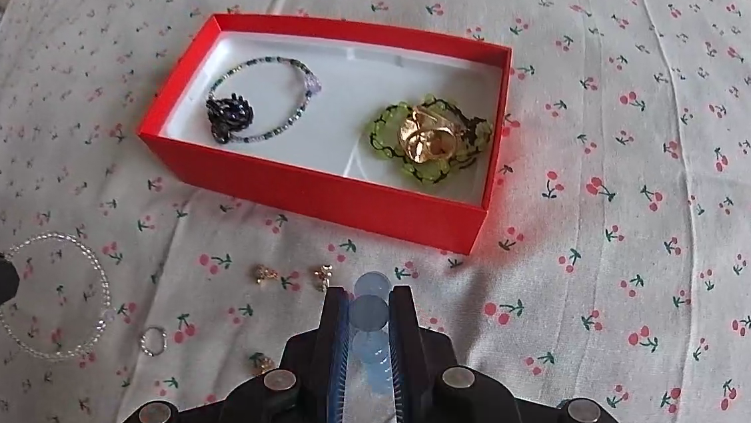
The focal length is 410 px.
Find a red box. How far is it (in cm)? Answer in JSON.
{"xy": [414, 215], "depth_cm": 17.6}
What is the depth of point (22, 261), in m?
0.23
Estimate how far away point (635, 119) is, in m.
0.22
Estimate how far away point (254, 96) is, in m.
0.22
